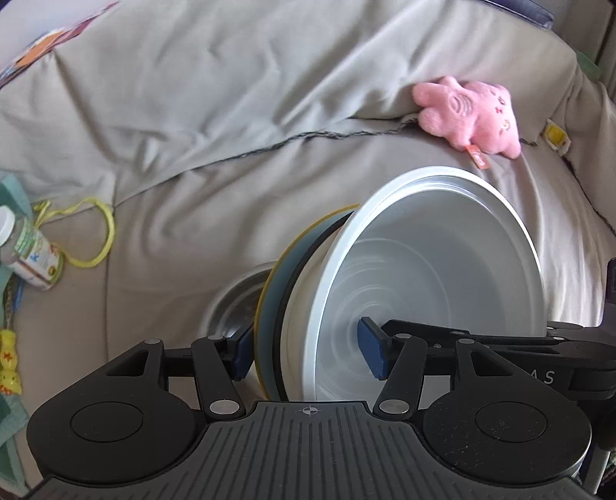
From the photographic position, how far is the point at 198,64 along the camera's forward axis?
1.044 ft

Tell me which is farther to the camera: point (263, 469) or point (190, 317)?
point (190, 317)

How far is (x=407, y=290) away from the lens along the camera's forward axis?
6.32 inches

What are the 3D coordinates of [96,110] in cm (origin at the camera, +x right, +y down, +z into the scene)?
(-32.9, -22.2, 31.4)

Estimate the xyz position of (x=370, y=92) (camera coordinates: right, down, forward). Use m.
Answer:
(0.103, -0.268, 0.416)

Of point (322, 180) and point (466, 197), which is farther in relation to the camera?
point (322, 180)

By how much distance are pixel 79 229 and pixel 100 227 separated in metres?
0.052

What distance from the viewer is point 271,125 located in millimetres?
435

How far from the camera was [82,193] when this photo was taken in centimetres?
41.9

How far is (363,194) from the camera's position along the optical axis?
15.71 inches

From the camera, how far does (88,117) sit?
1.047 ft

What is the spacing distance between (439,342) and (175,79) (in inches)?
17.27

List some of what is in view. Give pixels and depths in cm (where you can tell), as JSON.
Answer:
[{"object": "metal bowl", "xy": [235, 303]}, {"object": "grey sofa cover", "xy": [230, 135], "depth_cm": 43.0}, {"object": "blue plate", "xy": [268, 308]}, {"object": "pink plush toy", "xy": [467, 115], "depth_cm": 40.4}]

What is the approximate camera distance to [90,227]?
1.301 ft

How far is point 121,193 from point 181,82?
23.0cm

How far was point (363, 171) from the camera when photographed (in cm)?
41.7

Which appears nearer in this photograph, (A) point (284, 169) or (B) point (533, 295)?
(B) point (533, 295)
